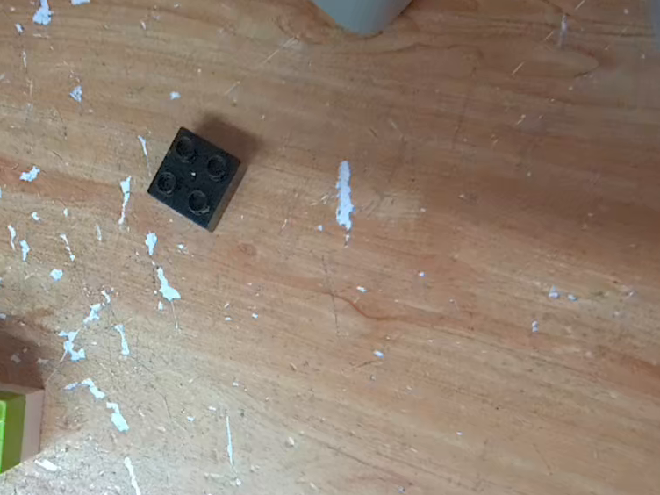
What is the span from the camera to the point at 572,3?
0.940 ft

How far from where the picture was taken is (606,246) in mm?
278

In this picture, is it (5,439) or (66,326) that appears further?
(66,326)

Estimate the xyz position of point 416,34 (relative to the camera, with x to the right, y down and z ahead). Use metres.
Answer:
(0.032, -0.084, 0.285)

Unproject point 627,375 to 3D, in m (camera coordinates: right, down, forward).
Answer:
(0.112, 0.050, 0.273)

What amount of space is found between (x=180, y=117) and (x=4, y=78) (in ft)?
0.32

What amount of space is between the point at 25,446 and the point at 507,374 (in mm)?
217

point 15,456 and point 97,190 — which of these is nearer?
point 15,456

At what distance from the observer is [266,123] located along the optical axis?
281mm

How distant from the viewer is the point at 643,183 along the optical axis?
0.920 feet

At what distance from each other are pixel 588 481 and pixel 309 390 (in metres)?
0.11

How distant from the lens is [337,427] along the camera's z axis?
0.883ft

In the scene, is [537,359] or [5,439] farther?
[537,359]

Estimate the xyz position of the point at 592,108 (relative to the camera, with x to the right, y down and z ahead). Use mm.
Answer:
(99, -50, 283)

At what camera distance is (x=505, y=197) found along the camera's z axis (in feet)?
0.92

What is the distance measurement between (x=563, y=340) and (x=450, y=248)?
5.6 centimetres

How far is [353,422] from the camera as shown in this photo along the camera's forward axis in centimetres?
26.9

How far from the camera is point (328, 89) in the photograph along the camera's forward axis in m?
0.28

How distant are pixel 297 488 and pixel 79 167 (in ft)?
0.58

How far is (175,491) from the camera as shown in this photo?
26.4cm

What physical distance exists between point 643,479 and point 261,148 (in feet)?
0.66
